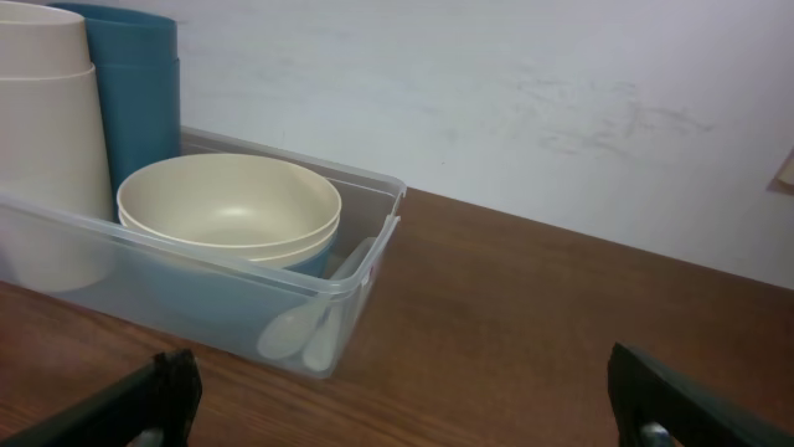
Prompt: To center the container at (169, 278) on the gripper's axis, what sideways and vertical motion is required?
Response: 15.0 cm to the left / 7.4 cm down

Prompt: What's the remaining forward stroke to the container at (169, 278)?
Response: 15.4 cm

